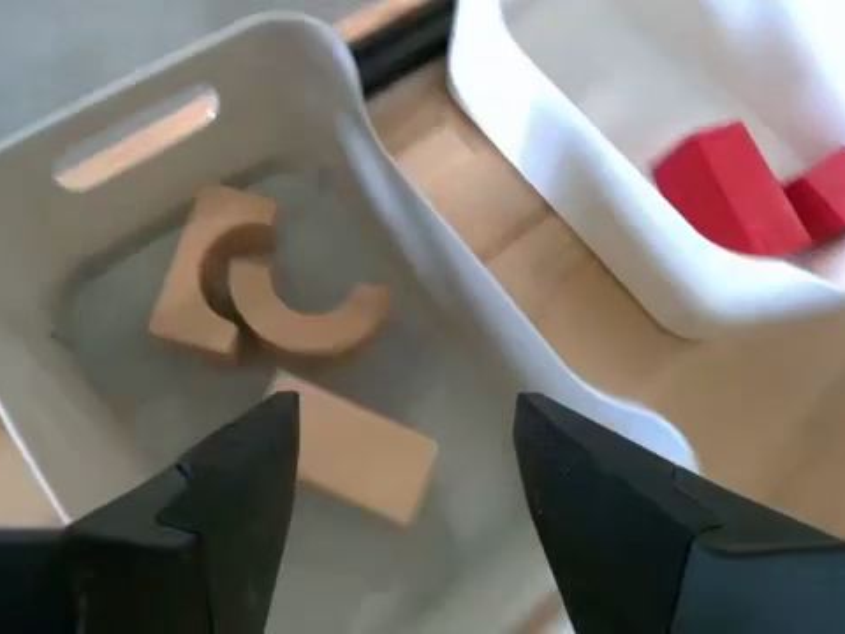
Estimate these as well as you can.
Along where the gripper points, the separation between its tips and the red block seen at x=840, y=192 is 0.151 meters.
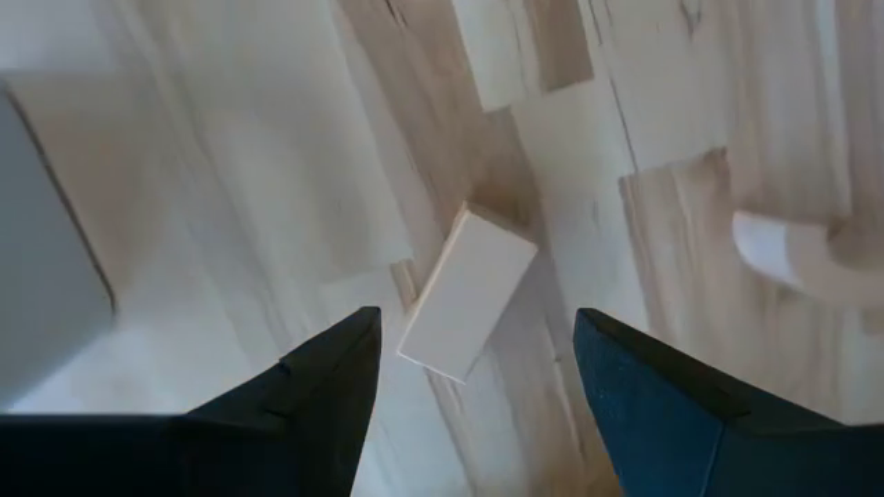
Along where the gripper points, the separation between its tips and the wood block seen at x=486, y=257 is 0.053 meters.
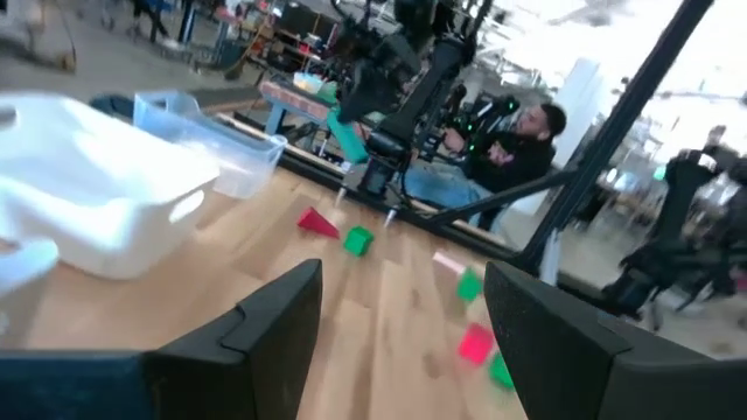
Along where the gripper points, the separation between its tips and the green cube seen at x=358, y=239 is 0.409 meters.
